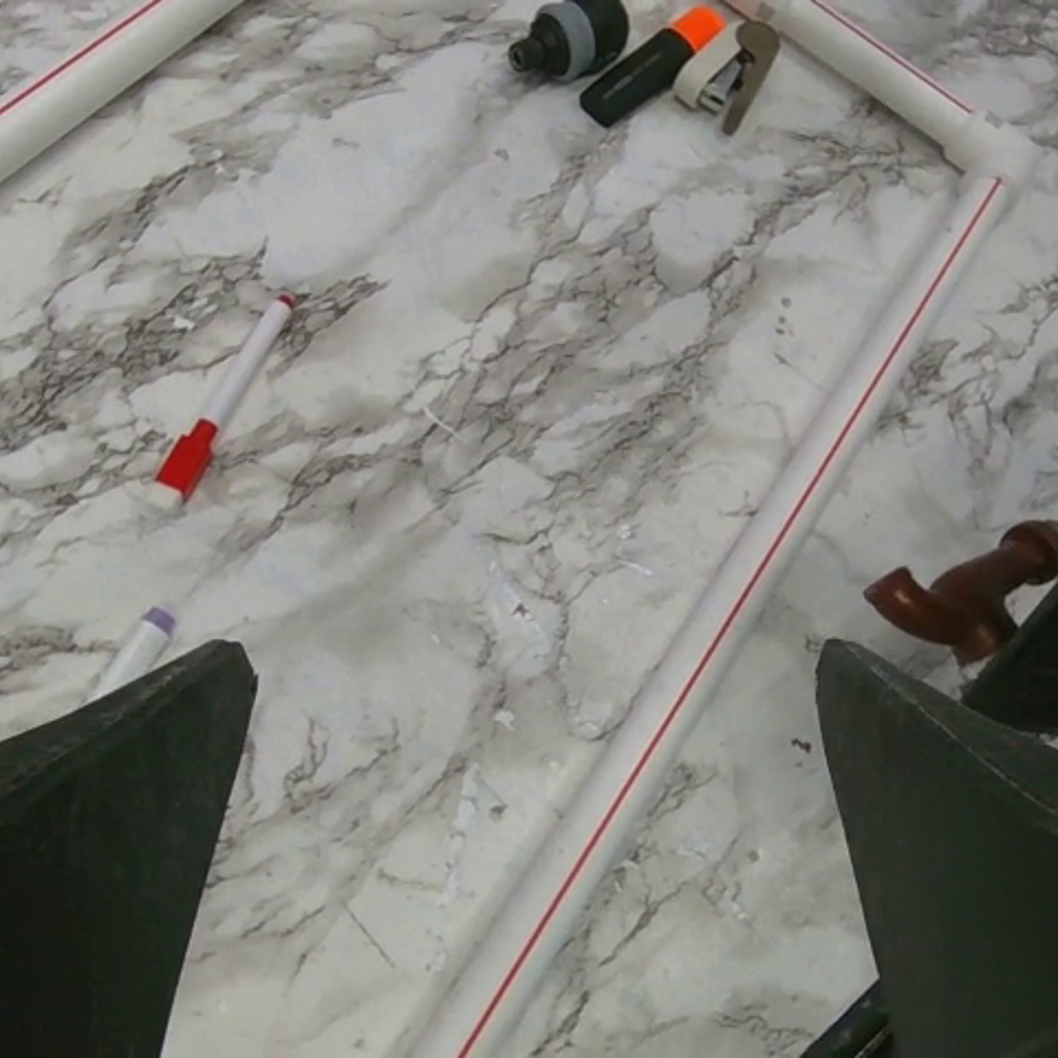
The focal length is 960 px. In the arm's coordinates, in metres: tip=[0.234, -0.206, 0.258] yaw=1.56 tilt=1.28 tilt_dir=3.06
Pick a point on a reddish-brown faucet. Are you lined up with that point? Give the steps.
Reddish-brown faucet: pixel (955, 616)
Where the gripper would land if it went straight down: (407, 831)
Error right in the picture ≈ 0.190 m
Error up in the picture ≈ 0.071 m
Picture right, in the arm's axes = (cos(yaw), sin(yaw)) = (cos(1.56), sin(1.56)) = (0.011, 1.000)
Picture up, in the arm's axes = (-sin(yaw), cos(yaw)) = (-1.000, 0.011)
Move = error right · picture right + error up · picture up = 0.190 · (0.011, 1.000) + 0.071 · (-1.000, 0.011) = (-0.069, 0.191) m
Target = tip + move = (0.234, -0.206) + (-0.069, 0.191) = (0.165, -0.015) m
Length of the move = √((-0.069)² + 0.191²) = 0.203 m
Lined up (within 0.02 m)? 0.203 ≥ 0.02, so no
